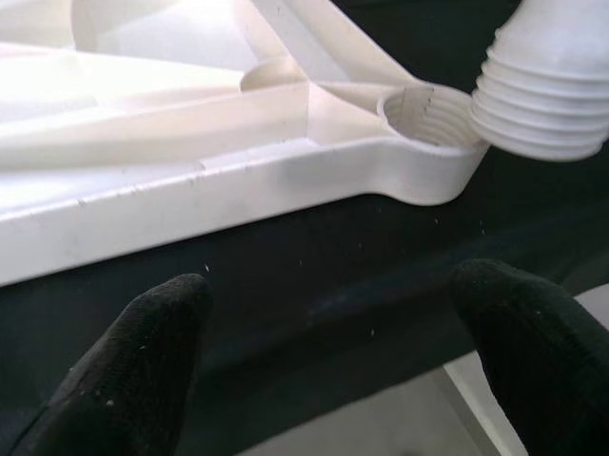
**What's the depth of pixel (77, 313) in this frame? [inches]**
5.7 inches

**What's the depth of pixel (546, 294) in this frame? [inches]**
2.8 inches

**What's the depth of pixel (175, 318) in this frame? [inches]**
3.1 inches

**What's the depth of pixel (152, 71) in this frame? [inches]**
7.7 inches

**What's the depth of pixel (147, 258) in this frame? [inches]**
6.4 inches

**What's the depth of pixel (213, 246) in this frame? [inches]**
6.6 inches

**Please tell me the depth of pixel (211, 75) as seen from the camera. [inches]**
7.7 inches

